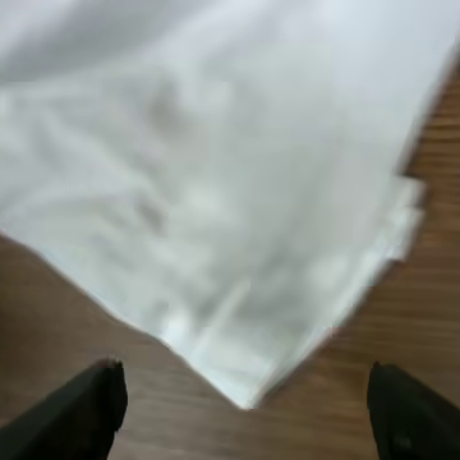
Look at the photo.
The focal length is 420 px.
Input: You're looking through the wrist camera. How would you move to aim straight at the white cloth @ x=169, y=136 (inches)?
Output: left 1.1, up 1.6
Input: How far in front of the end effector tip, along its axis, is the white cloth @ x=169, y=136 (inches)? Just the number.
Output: 2.8
